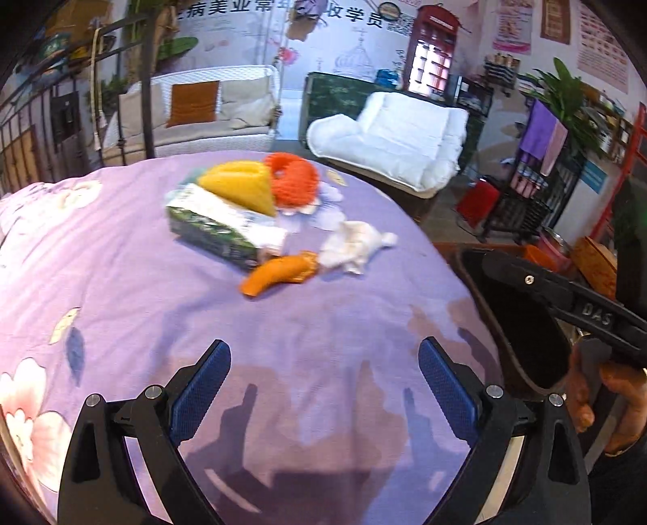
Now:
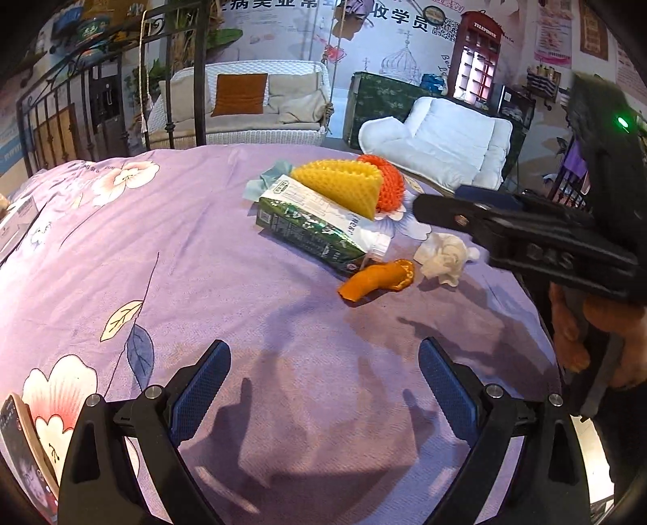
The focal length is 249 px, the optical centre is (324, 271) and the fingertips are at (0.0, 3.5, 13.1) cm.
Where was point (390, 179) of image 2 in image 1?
[300, 174]
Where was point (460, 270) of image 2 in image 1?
[369, 256]
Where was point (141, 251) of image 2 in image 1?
[82, 265]
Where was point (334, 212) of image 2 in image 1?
[232, 212]
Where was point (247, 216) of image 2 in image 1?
[167, 224]
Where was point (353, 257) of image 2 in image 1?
[251, 253]
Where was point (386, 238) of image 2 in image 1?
[283, 232]
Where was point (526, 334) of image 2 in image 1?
[449, 319]
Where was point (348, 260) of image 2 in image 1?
[247, 256]
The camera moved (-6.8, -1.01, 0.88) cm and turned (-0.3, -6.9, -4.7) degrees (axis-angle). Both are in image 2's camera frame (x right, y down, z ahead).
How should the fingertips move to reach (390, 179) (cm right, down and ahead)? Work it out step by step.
Match in image 1: (300, 174)
Lens distortion: too large to triangulate
Depth by eye ≈ 29.3 cm
Right of the camera ≈ 8.4 cm
Down from the camera ≈ -11.7 cm
From the fingertips = (right, down, depth) − fingertips = (8.4, -11.7, 29.3) − (0.0, 3.5, 13.1) = (8.4, -15.2, 16.2) cm
Between the fingers? no
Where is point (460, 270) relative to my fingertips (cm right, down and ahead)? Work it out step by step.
Match in image 1: (369, 256)
Lens distortion: too large to triangulate
Depth by eye ≈ 23.1 cm
Right of the camera ≈ 14.1 cm
Down from the camera ≈ -0.1 cm
From the fingertips = (right, down, depth) − fingertips = (14.1, -0.1, 23.1) − (0.0, 3.5, 13.1) = (14.1, -3.6, 10.0) cm
Between the fingers? no
